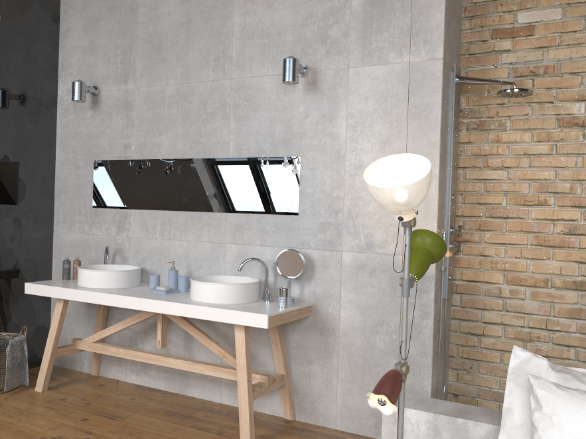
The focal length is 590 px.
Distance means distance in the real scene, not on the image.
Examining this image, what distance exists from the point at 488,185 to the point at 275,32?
192 centimetres

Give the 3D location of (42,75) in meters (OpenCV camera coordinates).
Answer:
(-2.02, -1.16, 4.71)

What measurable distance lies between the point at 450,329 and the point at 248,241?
65.2 inches

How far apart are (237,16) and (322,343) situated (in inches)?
88.8

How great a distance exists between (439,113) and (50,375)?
10.6ft

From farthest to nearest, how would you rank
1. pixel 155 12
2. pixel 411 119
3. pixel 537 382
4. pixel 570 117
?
pixel 155 12 > pixel 411 119 > pixel 570 117 > pixel 537 382

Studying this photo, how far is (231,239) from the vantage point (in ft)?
13.2

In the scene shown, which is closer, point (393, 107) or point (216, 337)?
point (393, 107)

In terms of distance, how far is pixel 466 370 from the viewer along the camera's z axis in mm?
2661

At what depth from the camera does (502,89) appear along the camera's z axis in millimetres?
2596

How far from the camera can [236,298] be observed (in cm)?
354

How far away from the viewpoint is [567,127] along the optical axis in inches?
97.4

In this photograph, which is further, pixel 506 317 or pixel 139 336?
pixel 139 336

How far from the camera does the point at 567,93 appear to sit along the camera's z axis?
2473 millimetres

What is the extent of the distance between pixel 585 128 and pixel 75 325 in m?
3.93

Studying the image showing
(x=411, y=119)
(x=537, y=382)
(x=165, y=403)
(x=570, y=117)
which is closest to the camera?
(x=537, y=382)

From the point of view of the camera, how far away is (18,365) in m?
4.13

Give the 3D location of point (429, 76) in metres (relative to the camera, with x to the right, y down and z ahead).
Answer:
(0.63, -0.67, 2.75)

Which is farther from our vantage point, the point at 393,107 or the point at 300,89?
the point at 300,89

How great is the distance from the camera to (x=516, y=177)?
257 centimetres

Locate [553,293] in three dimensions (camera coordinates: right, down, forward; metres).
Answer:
(1.09, 0.31, 2.49)

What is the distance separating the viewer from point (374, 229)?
11.6 feet

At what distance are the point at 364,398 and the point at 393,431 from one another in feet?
3.18
